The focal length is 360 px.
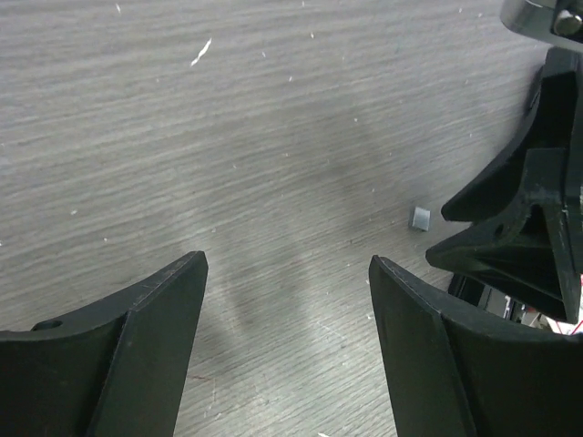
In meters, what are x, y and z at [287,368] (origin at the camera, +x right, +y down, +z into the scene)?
(-0.002, 0.086, 0.207)

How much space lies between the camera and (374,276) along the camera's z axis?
5.54 inches

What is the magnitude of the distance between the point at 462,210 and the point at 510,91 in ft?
0.529

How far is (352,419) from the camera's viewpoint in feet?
0.694

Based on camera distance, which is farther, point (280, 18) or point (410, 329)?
point (280, 18)

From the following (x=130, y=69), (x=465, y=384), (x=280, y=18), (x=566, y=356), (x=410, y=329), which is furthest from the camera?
(x=280, y=18)

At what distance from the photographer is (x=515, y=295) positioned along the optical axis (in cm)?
18.8

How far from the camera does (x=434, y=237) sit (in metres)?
0.256

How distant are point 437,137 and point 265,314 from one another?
18.7cm

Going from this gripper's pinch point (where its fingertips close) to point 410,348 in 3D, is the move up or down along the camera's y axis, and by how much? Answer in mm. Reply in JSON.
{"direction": "down", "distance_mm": 19}

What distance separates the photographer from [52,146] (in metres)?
0.195

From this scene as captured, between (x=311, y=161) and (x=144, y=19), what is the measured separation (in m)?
0.140

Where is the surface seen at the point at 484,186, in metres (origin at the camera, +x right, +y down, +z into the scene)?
(0.108, -0.019, 0.199)

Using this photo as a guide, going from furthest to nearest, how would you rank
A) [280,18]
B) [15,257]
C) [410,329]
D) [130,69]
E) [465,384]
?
[280,18], [130,69], [15,257], [410,329], [465,384]

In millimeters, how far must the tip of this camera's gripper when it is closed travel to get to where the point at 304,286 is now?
75

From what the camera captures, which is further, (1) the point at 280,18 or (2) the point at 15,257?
(1) the point at 280,18

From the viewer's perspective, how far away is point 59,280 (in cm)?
18.3

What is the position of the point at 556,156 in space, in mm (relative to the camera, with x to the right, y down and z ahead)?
(87, -21, 117)

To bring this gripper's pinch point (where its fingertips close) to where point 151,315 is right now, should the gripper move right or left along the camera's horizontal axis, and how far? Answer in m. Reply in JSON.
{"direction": "left", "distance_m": 0.034}

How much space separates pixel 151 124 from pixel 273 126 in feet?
0.250

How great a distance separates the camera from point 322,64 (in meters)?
0.258

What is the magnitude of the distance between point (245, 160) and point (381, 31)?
0.161m

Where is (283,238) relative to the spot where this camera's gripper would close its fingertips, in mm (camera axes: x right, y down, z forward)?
(-3, -6, 73)

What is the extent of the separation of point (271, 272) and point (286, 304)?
0.021 metres

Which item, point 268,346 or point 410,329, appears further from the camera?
point 268,346

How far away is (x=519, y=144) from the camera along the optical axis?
0.551ft

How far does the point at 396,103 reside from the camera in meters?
0.271
